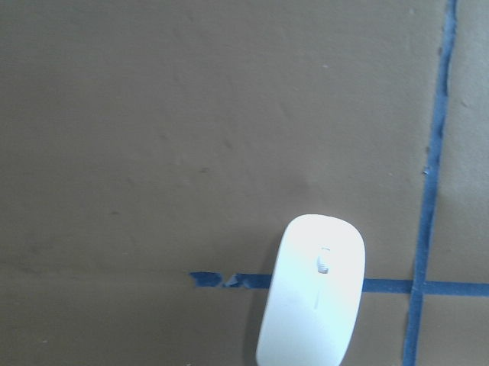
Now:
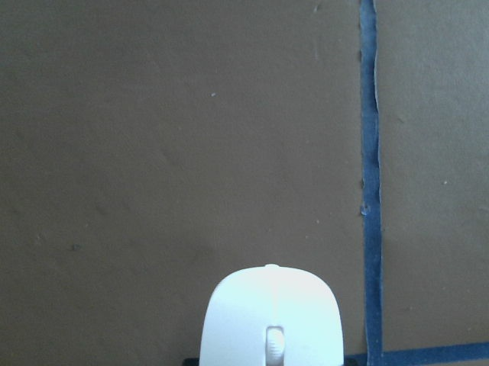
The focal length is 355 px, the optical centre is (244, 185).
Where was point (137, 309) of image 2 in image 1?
[247, 222]
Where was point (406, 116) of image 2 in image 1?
[468, 101]
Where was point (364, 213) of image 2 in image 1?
[426, 172]
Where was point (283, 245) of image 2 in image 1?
[361, 188]
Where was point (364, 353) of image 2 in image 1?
[411, 280]
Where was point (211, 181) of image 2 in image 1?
[314, 132]
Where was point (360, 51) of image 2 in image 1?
[440, 47]
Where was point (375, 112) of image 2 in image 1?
[445, 95]
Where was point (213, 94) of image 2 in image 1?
[325, 66]
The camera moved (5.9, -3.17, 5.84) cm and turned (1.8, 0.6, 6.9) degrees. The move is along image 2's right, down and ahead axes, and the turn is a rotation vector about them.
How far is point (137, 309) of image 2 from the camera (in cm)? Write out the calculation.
Match in image 1: (247, 222)
Lens distortion: small
Without the rotation = (247, 222) rotated by (-1.8, -0.6, -6.9) degrees = (248, 233)
Disparity in x = 248 - 137 = 111 px
Pixels from centre = 248 - 244 = 4 px
Depth = (focal length * move right - pixels from centre * move ahead) / disparity = (355 * 5.9 - 4 * 5.84) / 111 = (2094.5 - 23.36) / 111 = 2071.14 / 111 = 18.7 cm
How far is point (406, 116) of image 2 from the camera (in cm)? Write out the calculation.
Match in image 1: (468, 101)
Lens distortion: small
Without the rotation = (468, 101) rotated by (-1.8, -0.6, -6.9) degrees = (450, 88)
Disparity in x = 450 - 406 = 44 px
Pixels from centre = 450 - 244 = 206 px
Depth = (focal length * move right - pixels from centre * move ahead) / disparity = (355 * 5.9 - 206 * 5.84) / 44 = (2094.5 - 1203.04) / 44 = 891.46 / 44 = 20.3 cm
